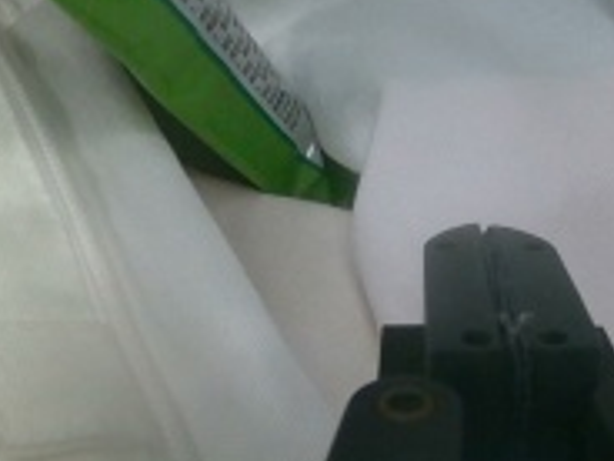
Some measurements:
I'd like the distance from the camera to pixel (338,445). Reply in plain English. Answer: Along the camera's viewing axis, pixel (338,445) is 6.5 centimetres out.
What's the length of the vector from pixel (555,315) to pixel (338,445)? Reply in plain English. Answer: The distance separating pixel (555,315) and pixel (338,445) is roughly 3.1 centimetres.
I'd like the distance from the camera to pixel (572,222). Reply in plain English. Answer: In camera coordinates, pixel (572,222) has a depth of 11.4 centimetres.
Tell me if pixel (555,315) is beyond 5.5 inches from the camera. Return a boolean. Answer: false
